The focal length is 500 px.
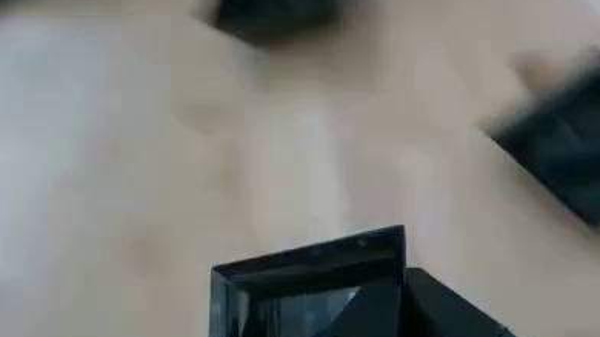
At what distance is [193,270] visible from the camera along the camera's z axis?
0.774 ft

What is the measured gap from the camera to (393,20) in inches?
11.12

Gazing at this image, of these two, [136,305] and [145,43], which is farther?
[145,43]

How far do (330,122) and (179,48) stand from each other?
13.8 cm

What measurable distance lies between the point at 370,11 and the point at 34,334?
24.6 centimetres

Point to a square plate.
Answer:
(290, 320)

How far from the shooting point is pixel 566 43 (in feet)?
0.755

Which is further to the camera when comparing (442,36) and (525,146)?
(442,36)

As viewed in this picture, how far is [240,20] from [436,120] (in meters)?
0.127

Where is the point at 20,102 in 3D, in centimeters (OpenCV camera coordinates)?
(-19.6, -4.6, 37.2)

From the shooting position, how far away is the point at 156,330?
22.5cm

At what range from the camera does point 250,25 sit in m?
0.285

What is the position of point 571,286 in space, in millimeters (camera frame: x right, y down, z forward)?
(98, 43, 169)

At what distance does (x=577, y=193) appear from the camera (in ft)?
0.583

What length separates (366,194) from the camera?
0.733 ft

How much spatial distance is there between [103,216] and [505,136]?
209mm

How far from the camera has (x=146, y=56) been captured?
1.147 feet

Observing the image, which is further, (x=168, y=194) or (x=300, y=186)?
(x=168, y=194)
